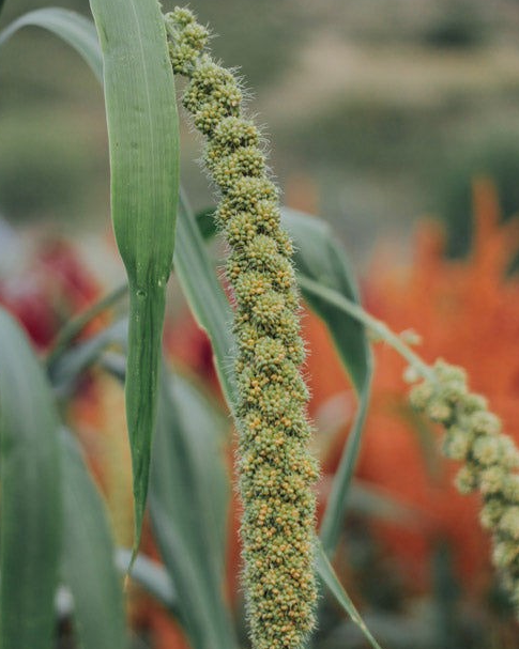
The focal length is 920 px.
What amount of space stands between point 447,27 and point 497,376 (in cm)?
3053

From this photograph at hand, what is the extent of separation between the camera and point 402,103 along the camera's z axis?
27928mm

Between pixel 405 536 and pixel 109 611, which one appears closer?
pixel 109 611

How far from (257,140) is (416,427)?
0.93m

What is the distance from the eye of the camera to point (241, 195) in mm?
426

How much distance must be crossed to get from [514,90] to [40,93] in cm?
1268

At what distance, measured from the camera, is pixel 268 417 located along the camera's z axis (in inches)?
15.2

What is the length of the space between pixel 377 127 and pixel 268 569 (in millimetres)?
26796

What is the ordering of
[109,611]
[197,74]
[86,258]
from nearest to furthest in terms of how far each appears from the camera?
[197,74] → [109,611] → [86,258]

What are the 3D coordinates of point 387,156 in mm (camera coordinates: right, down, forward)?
(3304, -4293, 24450)

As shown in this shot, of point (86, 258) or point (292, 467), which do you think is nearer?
point (292, 467)

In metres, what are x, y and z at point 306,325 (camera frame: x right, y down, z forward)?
(0.10, 0.00, 1.94)

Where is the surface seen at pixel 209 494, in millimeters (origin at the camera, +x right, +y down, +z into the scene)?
(-43, 147, 781)

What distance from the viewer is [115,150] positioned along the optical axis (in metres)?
0.40

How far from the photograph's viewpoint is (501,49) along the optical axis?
1117 inches

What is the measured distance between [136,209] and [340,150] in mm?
24578

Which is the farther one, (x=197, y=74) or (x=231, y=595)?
(x=231, y=595)

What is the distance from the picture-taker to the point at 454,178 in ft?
22.1

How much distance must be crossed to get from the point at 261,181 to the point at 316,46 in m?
31.0

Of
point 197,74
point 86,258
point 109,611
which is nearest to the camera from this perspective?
point 197,74

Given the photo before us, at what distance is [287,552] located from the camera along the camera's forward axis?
0.36m

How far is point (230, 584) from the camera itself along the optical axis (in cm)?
135

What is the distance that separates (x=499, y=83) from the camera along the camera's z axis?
26.9 meters
